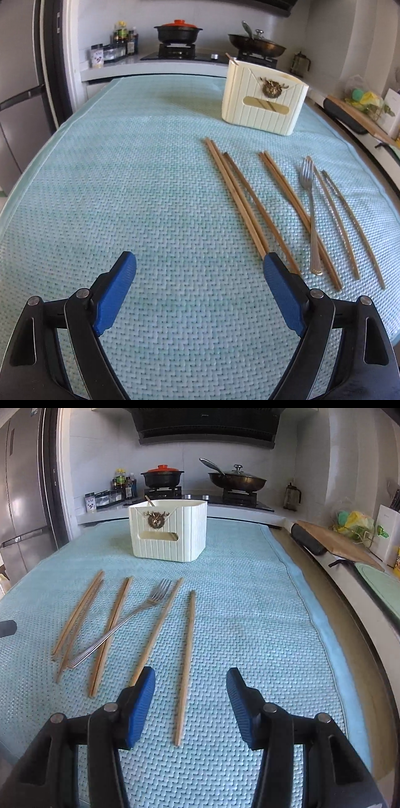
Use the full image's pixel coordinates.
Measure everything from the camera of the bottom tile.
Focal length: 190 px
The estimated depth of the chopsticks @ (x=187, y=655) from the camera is 0.210 meters.
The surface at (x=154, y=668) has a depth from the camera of 0.196 meters.
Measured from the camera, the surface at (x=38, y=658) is 0.183 meters away.
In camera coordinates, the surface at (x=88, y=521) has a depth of 0.771 meters.
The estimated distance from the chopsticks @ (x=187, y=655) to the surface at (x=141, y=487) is 1.372 meters.
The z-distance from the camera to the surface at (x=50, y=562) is 0.435 meters.
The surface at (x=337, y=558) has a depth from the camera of 0.340 meters.
